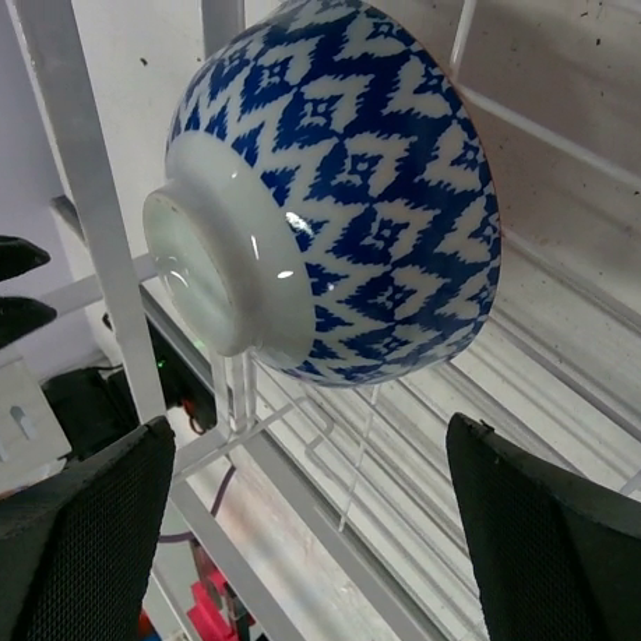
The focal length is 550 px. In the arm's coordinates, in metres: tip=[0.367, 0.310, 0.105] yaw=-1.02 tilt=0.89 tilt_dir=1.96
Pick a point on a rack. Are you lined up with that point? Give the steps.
Rack: at (610, 356)
Where the gripper would land if lowered vertically: (356, 382)
Error right in the picture ≈ 0.038 m
Error up in the picture ≈ -0.011 m (as if seen from straight overhead; perspective puts the point's pixel above the landing spot)
Picture right, in the arm's axes = (cos(yaw), sin(yaw)) = (cos(-1.02), sin(-1.02)) = (0.523, -0.852)
Picture up, in the arm's axes = (-sin(yaw), cos(yaw)) = (0.852, 0.523)
Move = error right × picture right + error up × picture up = 0.038 × (0.523, -0.852) + (-0.011) × (0.852, 0.523) = (0.011, -0.038) m
Goal = tip + move = (0.367, 0.310) + (0.011, -0.038) = (0.378, 0.272) m
Distance to move = √(0.011² + (-0.038)²) = 0.040 m
Lined up (within 0.02 m)? 0.040 ≥ 0.02, so no
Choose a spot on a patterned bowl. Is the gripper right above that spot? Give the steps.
Patterned bowl: at (323, 233)
Where the gripper would land if lowered vertically: (356, 382)
Error right in the picture ≈ -0.003 m
Error up in the picture ≈ 0.051 m
Picture right, in the arm's axes = (cos(yaw), sin(yaw)) = (cos(-1.02), sin(-1.02)) = (0.523, -0.852)
Picture up, in the arm's axes = (-sin(yaw), cos(yaw)) = (0.852, 0.523)
Move = error right × picture right + error up × picture up = -0.003 × (0.523, -0.852) + 0.051 × (0.852, 0.523) = (0.042, 0.029) m
Goal = tip + move = (0.367, 0.310) + (0.042, 0.029) = (0.409, 0.339) m
Distance to move = √(0.042² + 0.029²) = 0.051 m
Lined up (within 0.02 m)? 0.051 ≥ 0.02, so no
